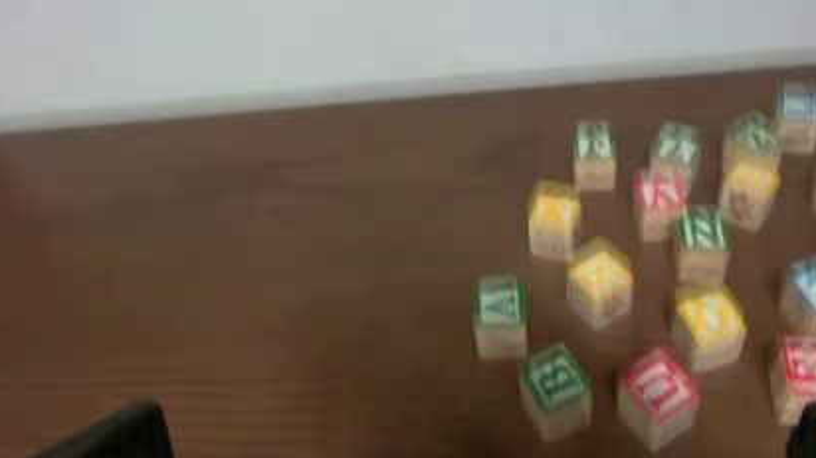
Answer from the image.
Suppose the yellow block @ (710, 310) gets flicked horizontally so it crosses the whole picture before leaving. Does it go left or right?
left
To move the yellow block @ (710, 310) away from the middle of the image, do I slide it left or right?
right
